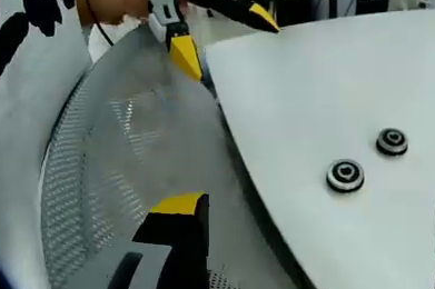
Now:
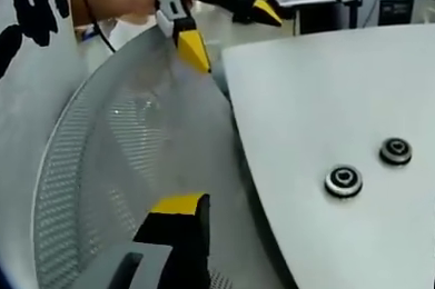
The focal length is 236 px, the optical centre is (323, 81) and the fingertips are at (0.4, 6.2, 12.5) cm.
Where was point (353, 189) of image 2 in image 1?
[356, 183]
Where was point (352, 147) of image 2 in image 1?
[348, 140]
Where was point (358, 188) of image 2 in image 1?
[360, 182]
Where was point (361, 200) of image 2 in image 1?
[363, 194]
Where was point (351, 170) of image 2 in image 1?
[352, 164]
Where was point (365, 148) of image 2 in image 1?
[361, 140]
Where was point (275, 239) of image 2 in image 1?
[282, 239]
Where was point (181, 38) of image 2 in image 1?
[173, 44]
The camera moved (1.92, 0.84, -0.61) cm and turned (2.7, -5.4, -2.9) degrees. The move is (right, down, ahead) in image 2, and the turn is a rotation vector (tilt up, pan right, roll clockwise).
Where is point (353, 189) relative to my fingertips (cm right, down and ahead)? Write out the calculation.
Match in image 1: (356, 183)
Lens distortion: noticeable, but triangulation still works here
Corrected for the turn = (356, 183) rotated by (-2.7, 5.4, 2.9) degrees = (374, 201)
Shift in x = 374 - 353 = 21 px
Pixels from centre = 374 - 323 = 51 px
Depth = (focal length × move right - pixels from centre × move ahead) / shift = (236 × 1.92 - 51 × (-0.61)) / 21 = (453.12 - (-31.11)) / 21 = 484.23 / 21 = 23.1 cm
Right of the camera ≈ 3.2 cm
Down from the camera ≈ 11.4 cm
Offset = (right, down, depth) - fingertips = (3.2, 11.4, 23.1) - (0.4, 6.2, 12.5) = (2.8, 5.2, 10.6) cm
If I closed now, would that point be between the fingertips? no
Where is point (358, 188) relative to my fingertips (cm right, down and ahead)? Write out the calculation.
Match in image 1: (360, 182)
Lens distortion: noticeable, but triangulation still works here
Corrected for the turn = (360, 182) rotated by (-2.7, 5.4, 2.9) degrees = (379, 200)
Shift in x = 379 - 358 = 21 px
Pixels from centre = 379 - 323 = 56 px
Depth = (focal length × move right - pixels from centre × move ahead) / shift = (236 × 1.92 - 56 × (-0.61)) / 21 = (453.12 - (-34.16)) / 21 = 487.28 / 21 = 23.2 cm
Right of the camera ≈ 3.7 cm
Down from the camera ≈ 11.4 cm
Offset = (right, down, depth) - fingertips = (3.7, 11.4, 23.2) - (0.4, 6.2, 12.5) = (3.3, 5.2, 10.7) cm
If I closed now, would that point be between the fingertips? no
